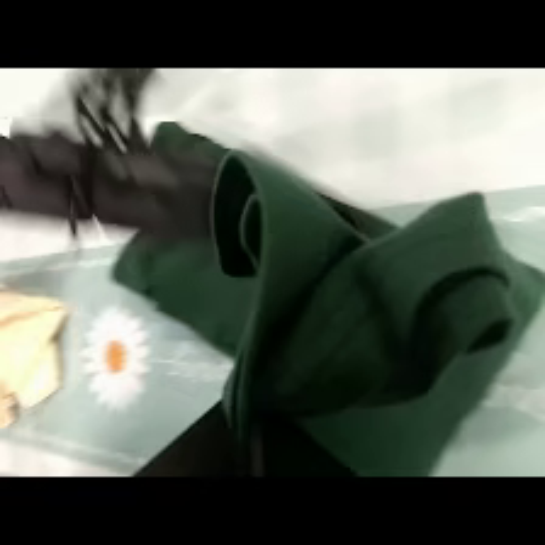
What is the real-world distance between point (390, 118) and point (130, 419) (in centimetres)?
40.8

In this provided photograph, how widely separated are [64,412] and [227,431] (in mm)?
590

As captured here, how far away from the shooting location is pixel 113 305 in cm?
65.6

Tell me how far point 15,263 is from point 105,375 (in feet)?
0.86

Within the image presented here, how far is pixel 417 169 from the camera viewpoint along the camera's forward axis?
16.84 inches

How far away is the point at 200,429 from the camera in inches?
6.33

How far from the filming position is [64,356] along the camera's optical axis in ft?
2.33

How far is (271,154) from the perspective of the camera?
0.52m

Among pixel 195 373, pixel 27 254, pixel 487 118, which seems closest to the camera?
pixel 487 118

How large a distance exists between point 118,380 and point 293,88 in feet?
1.20

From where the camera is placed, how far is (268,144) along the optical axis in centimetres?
52.0

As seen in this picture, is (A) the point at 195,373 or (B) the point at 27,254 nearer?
(A) the point at 195,373

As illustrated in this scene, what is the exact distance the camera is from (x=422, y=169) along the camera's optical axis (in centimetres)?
42.5

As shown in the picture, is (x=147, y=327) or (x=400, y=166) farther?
(x=147, y=327)

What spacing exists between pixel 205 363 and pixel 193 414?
54 millimetres

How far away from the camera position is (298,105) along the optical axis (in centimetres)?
50.0

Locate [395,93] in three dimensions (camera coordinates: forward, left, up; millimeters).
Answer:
(442, -126, 166)

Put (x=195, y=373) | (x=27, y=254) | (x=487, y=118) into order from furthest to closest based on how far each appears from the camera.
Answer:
(x=27, y=254), (x=195, y=373), (x=487, y=118)

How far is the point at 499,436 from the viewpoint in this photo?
1.237 feet

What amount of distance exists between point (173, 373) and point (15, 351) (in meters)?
0.27

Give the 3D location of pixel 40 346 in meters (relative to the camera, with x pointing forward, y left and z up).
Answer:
(0.727, 0.256, -0.057)

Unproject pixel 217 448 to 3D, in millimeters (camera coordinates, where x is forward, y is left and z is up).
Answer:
(149, 5, -39)

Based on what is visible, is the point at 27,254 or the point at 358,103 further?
the point at 27,254
